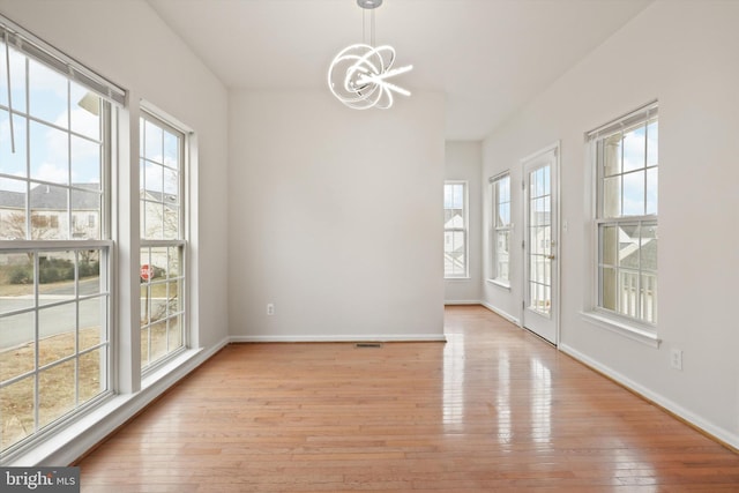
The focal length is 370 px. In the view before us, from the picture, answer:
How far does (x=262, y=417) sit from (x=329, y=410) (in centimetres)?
44

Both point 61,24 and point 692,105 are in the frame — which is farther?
point 692,105

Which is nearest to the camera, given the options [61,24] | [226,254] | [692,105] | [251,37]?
[61,24]

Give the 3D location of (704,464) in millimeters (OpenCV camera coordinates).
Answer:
(1715, 1116, 1898)

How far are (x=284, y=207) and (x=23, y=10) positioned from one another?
2632 mm

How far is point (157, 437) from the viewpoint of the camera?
2180 millimetres

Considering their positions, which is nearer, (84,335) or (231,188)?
(84,335)

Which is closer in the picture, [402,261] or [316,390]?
[316,390]

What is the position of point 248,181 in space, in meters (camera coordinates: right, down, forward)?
(-1.35, -0.72, 4.14)

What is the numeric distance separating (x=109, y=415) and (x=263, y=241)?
227 cm

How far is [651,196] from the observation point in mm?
2771

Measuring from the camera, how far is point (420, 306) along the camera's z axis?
420 cm

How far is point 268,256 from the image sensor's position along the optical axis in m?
4.16

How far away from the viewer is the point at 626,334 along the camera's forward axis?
2895 mm

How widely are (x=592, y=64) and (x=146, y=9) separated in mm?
3608

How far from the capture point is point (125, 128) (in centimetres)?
241

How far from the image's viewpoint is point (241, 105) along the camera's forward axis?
414 centimetres

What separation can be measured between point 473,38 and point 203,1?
6.89 feet

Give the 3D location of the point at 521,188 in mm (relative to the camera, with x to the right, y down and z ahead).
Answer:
(1981, -753, 4844)

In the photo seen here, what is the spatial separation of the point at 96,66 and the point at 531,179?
4349 mm

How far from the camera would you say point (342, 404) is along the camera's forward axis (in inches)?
102

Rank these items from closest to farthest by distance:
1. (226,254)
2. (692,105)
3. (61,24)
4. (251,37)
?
1. (61,24)
2. (692,105)
3. (251,37)
4. (226,254)

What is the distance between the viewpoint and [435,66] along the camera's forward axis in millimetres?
3586
